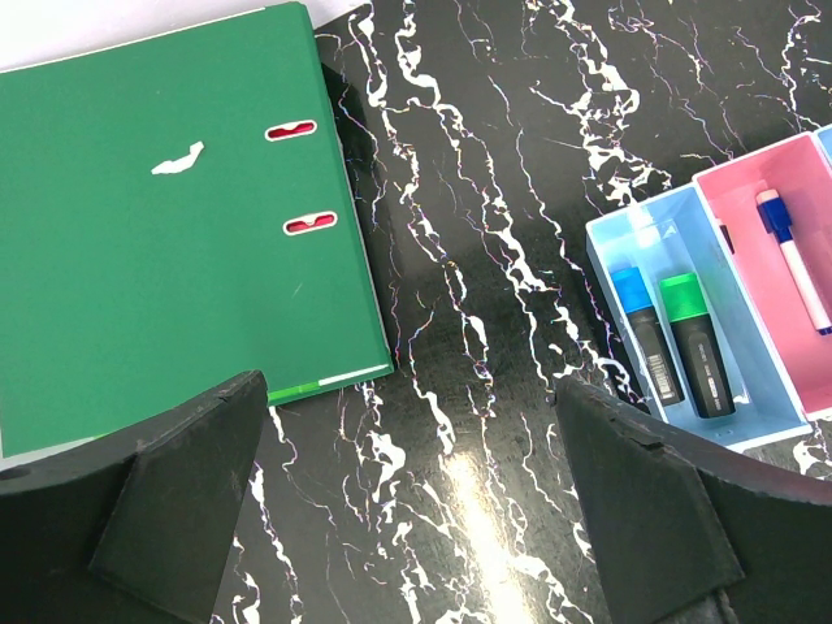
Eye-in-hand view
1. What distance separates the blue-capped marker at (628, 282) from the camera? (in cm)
38.3
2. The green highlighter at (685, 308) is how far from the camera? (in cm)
36.8
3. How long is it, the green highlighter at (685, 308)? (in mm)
105
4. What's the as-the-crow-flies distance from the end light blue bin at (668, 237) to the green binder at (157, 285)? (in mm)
391
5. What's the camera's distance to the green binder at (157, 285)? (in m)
0.376
